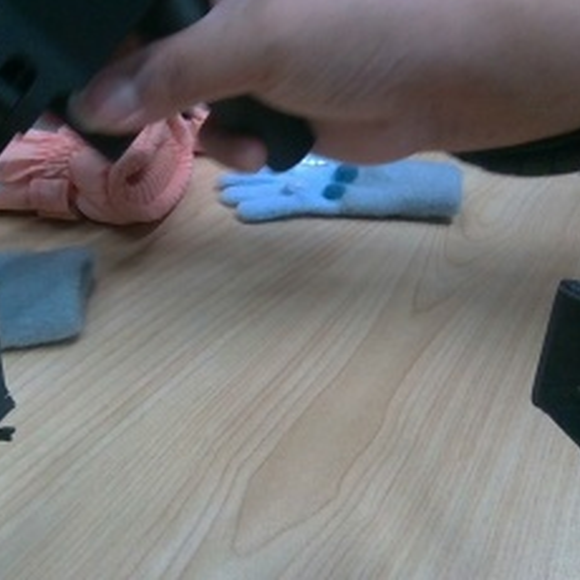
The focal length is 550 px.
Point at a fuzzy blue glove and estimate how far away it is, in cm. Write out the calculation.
Location: (407, 187)
Edges: (220, 190), (460, 186)
Size in the image = √((460 − 220)² + (190 − 186)²) = 240 px
Physical size ≈ 13.1 cm
Depth = focal length × physical size ÷ size in the image = 550 × 13.1 ÷ 240 = 30.0 cm
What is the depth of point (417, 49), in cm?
15.7
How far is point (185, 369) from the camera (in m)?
0.194
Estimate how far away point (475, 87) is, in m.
0.164
